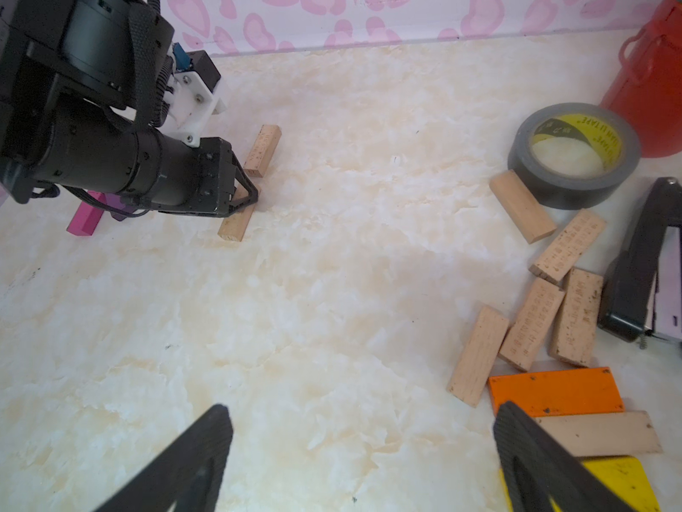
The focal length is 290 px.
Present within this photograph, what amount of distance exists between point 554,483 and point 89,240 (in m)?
0.547

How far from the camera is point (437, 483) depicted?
220 millimetres

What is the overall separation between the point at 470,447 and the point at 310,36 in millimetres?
602

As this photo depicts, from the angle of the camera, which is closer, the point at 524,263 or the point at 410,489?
the point at 410,489

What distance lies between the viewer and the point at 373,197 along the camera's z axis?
1.121 ft

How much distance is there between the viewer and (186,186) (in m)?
0.264

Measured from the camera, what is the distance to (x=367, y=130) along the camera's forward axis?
1.269ft

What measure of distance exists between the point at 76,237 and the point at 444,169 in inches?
20.45

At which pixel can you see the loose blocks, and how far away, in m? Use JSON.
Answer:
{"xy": [531, 323], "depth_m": 0.237}

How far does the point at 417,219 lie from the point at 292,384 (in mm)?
205

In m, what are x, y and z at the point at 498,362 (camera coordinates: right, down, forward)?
(0.139, 0.087, 0.243)

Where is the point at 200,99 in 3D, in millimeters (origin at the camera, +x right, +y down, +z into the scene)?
(-127, -134, 271)

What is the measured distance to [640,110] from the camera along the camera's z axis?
259mm

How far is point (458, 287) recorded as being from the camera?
277 mm

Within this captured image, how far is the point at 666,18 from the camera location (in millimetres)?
217

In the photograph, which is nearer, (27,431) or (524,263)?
(524,263)

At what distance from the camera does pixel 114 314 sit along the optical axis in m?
0.363

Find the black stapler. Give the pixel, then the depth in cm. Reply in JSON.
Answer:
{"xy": [677, 275], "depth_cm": 21.3}

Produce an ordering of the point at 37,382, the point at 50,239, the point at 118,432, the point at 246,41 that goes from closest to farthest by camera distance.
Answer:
the point at 118,432, the point at 37,382, the point at 50,239, the point at 246,41
